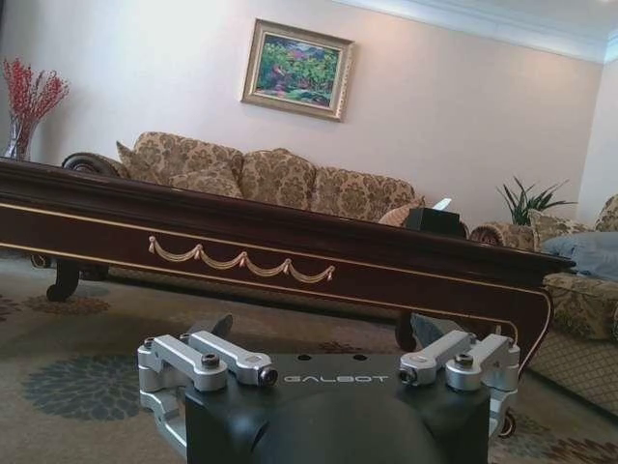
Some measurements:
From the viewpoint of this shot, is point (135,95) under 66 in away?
No.
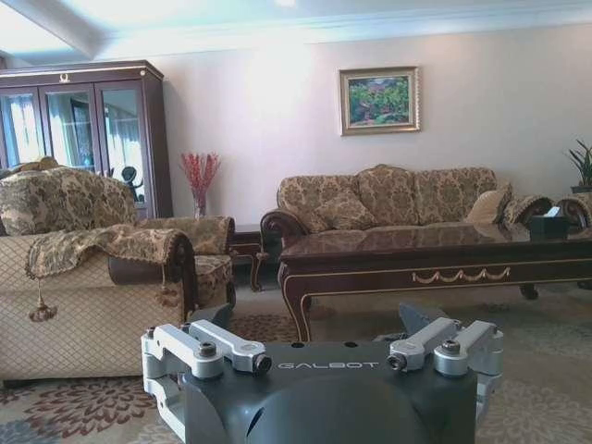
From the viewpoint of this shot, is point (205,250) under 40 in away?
No.
